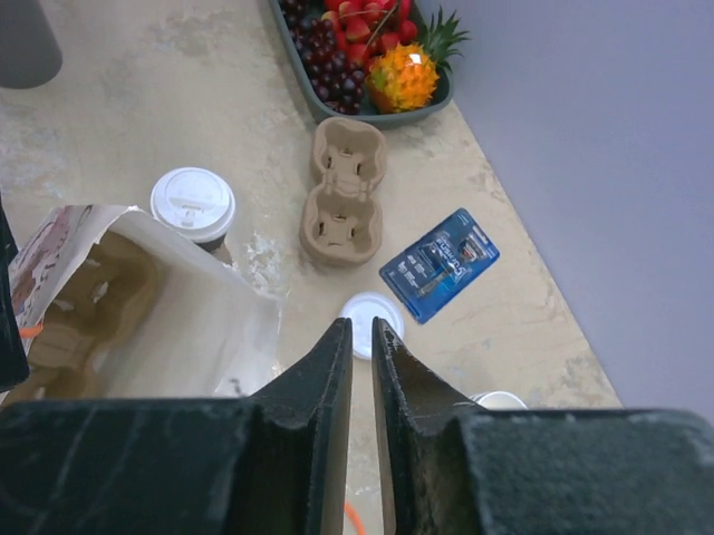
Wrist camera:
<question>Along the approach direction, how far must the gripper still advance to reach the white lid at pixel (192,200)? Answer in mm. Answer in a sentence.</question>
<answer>In the pointing direction, the distance still to close between the jaws and the white lid at pixel (192,200) is 284mm.</answer>
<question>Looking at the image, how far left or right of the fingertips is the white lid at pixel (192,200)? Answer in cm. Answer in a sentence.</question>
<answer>I need to move sideways to line up with the white lid at pixel (192,200), and the move is 18.7cm to the left.</answer>
